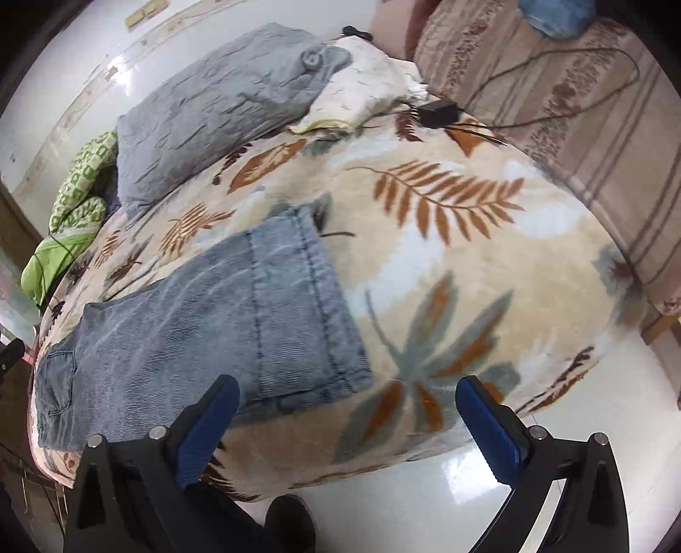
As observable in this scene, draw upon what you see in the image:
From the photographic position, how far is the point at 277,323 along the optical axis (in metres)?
0.181

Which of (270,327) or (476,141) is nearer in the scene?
(270,327)

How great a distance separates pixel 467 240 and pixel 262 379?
0.622ft

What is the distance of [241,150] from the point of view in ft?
1.536

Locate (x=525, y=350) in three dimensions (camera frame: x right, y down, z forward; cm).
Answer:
(12.9, 3.6, 15.3)

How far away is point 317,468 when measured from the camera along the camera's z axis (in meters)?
0.163

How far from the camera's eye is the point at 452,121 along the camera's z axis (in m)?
0.338

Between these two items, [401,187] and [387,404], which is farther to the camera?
[401,187]

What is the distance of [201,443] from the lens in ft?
0.224

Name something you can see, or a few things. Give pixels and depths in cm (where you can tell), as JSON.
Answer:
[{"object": "white floor", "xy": [426, 489], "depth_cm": 42.7}, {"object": "adapter", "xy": [439, 112], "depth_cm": 32.0}, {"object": "couch", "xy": [596, 128]}, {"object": "dark shoe", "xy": [290, 523]}, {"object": "jeans", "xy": [213, 323], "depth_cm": 19.6}, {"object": "blanket", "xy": [468, 255], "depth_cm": 19.0}]

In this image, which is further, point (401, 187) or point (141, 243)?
point (141, 243)

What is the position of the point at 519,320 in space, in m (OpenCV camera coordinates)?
(0.126, 0.015, 0.159)

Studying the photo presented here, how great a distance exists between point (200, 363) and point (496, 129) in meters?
0.478

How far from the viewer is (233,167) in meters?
0.432

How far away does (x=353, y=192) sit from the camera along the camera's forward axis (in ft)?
0.862

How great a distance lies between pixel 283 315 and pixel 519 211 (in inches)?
8.94

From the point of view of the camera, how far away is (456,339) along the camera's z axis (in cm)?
16.4

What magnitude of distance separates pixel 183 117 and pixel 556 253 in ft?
2.291
